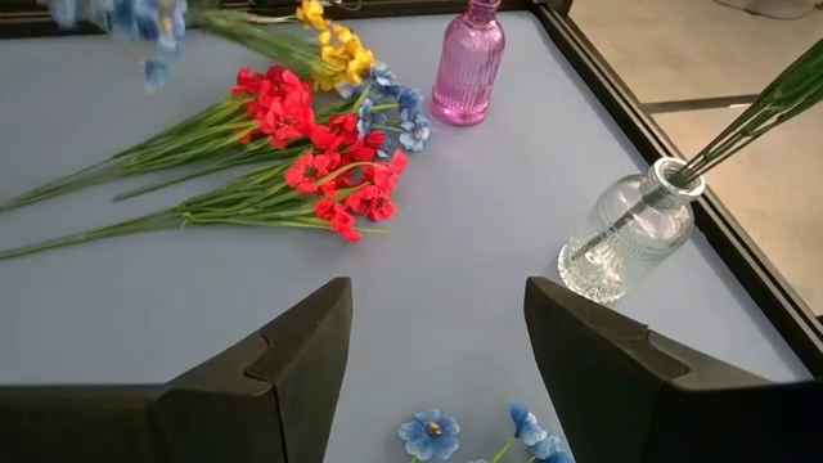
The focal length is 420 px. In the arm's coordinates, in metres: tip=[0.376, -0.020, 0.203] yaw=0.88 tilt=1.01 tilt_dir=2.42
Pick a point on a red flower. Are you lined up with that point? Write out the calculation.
Red flower: at (306, 171)
Spot straight below the gripper: (409, 445)
Offset right in the image ~ -0.090 m
Offset up in the image ~ 0.198 m
Image right, in the arm's axes = (cos(yaw), sin(yaw)) = (cos(0.88), sin(0.88)) = (0.637, 0.771)
Image up, in the arm's axes = (-sin(yaw), cos(yaw)) = (-0.771, 0.637)
Move = offset right * image right + offset up * image up = -0.090 * (0.637, 0.771) + 0.198 * (-0.771, 0.637) = (-0.210, 0.057) m
New position = tip + move = (0.376, -0.020) + (-0.210, 0.057) = (0.166, 0.037) m
Distance to move = sqrt((-0.210)**2 + 0.057**2) = 0.218 m
Lined up (within 0.02 m)? 0.218 >= 0.02, so no
